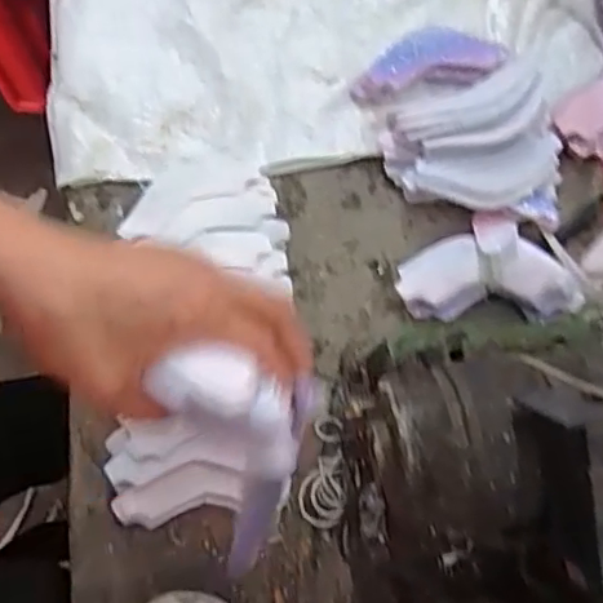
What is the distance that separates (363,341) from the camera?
546mm

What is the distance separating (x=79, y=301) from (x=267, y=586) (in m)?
0.305

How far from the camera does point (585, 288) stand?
0.553 m

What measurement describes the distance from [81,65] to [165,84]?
0.239 feet

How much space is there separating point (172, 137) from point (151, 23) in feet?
0.328

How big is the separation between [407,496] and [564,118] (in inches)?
14.13

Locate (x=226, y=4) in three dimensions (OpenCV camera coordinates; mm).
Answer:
(-62, -245, 598)

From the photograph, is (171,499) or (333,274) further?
(333,274)

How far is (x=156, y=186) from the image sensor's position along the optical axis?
21.68 inches

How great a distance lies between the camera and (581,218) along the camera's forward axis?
58.3 centimetres

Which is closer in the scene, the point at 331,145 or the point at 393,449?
the point at 393,449

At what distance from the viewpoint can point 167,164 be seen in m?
0.560

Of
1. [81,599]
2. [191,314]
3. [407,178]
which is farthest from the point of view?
[407,178]

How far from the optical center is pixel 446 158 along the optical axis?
0.544 m

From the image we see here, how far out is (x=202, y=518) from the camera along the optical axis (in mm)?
503

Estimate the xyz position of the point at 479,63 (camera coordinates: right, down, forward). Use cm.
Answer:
(14.2, -19.0, 59.1)

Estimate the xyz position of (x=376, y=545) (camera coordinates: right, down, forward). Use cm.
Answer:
(5.2, 17.0, 50.5)

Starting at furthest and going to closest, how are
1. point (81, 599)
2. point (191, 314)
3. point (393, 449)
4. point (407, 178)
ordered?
1. point (407, 178)
2. point (81, 599)
3. point (393, 449)
4. point (191, 314)

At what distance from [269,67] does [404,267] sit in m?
0.195

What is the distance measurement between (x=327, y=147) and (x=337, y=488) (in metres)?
0.262

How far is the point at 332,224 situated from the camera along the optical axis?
569mm

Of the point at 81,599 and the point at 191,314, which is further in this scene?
the point at 81,599

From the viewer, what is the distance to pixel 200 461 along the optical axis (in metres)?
0.503
